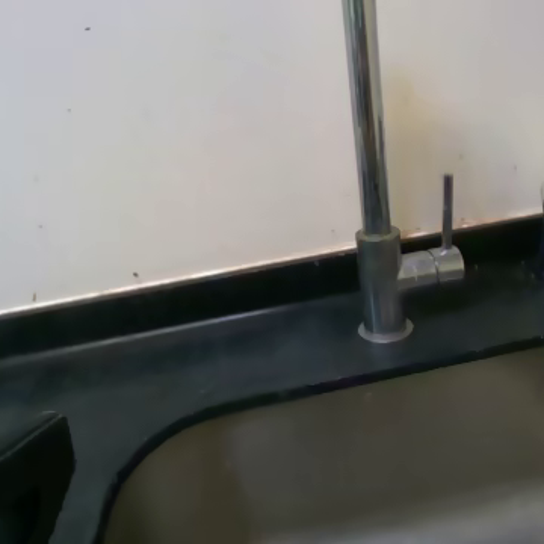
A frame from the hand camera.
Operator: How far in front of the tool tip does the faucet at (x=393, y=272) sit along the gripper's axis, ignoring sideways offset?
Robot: about 30.7 cm
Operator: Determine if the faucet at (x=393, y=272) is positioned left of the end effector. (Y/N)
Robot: N
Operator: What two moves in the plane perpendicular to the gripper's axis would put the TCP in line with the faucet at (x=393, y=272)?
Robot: right 6.4 cm, then down 12.2 cm
